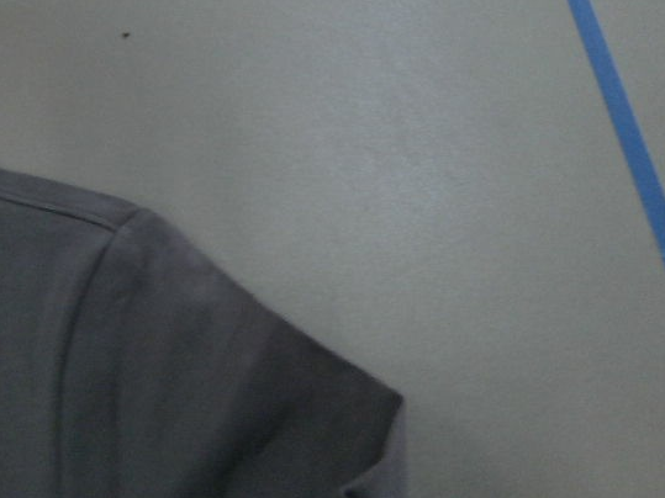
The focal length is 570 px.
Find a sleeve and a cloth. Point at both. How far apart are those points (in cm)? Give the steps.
Sleeve: at (211, 418), depth ≈ 20.7 cm
Cloth: at (93, 381), depth ≈ 21.4 cm
Gap in the image plane ≈ 4.7 cm
Depth gap = 21.4 − 20.7 = 0.7 cm
Total distance = √(gap in the image plane² + depth gap²) = √(4.7² + 0.7²) = 4.8 cm
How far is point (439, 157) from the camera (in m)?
0.24
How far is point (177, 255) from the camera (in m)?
0.23
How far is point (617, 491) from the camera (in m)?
0.19
